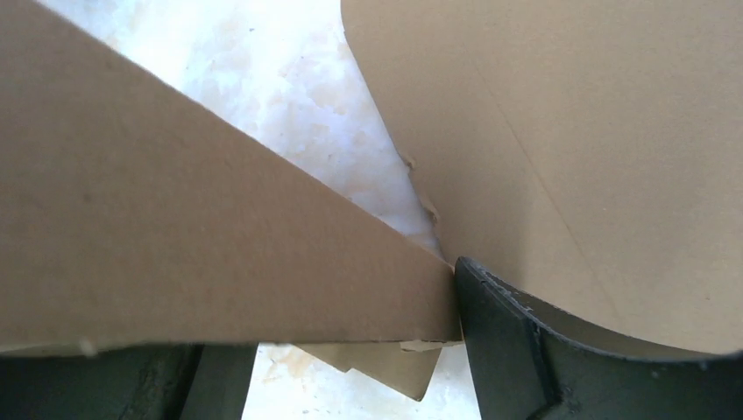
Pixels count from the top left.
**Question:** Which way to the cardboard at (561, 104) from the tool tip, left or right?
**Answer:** right

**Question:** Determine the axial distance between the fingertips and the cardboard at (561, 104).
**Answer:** 9 cm

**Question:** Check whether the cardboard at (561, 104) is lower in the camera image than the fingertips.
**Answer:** no

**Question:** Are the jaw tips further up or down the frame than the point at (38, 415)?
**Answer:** up

